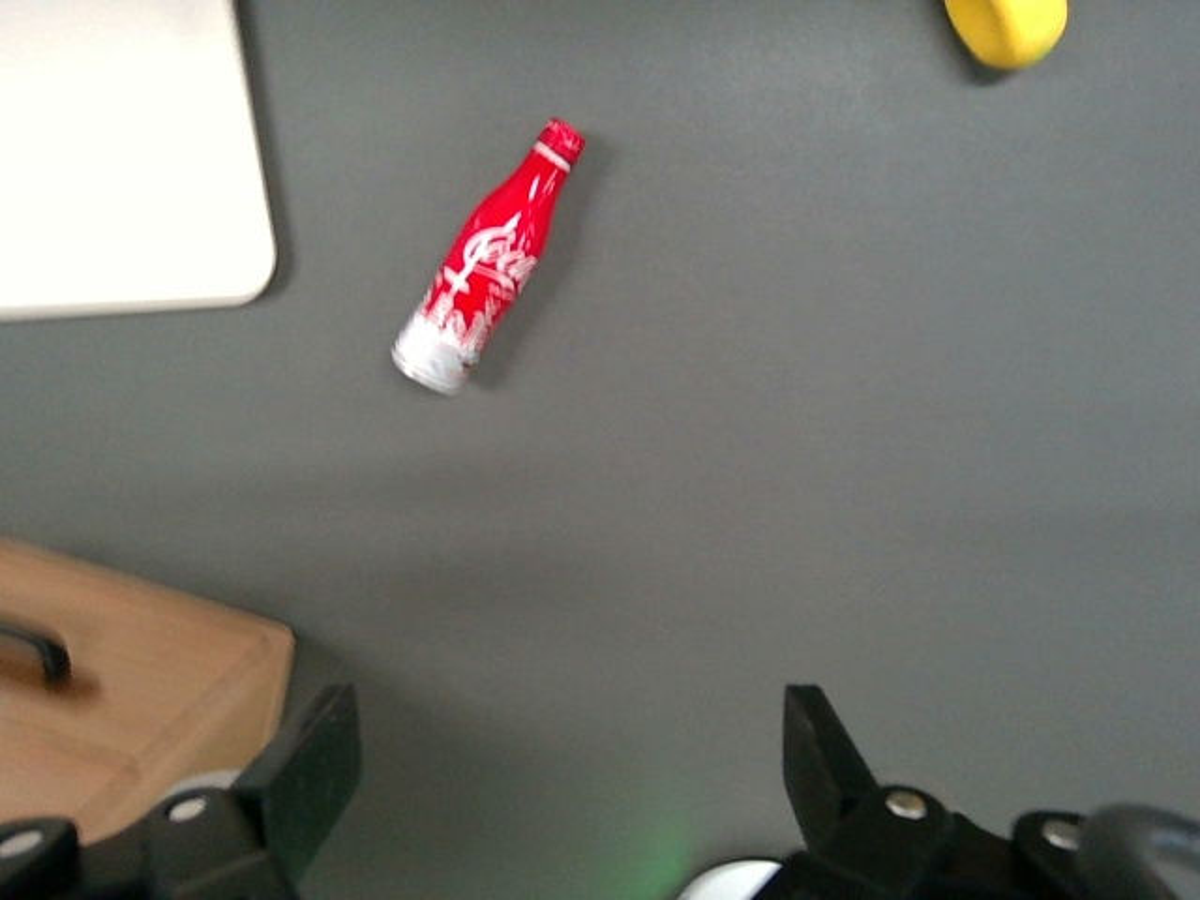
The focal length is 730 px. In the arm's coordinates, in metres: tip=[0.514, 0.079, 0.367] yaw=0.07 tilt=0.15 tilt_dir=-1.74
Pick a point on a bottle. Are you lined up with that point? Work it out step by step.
Bottle: pixel (490, 263)
Spot straight below the gripper: (614, 385)
Offset right in the picture: about -0.073 m
Offset up in the picture: about 0.087 m
Picture right, in the arm's axes = (cos(yaw), sin(yaw)) = (cos(0.07), sin(0.07)) = (0.998, 0.070)
Picture up, in the arm's axes = (-sin(yaw), cos(yaw)) = (-0.070, 0.998)
Move = offset right * picture right + offset up * picture up = -0.073 * (0.998, 0.070) + 0.087 * (-0.070, 0.998) = (-0.079, 0.082) m
New position = tip + move = (0.514, 0.079) + (-0.079, 0.082) = (0.435, 0.161) m
Length of the move = sqrt((-0.079)^2 + 0.082^2) = 0.114 m
Lined up (within 0.02 m)? 0.114 >= 0.02, so no
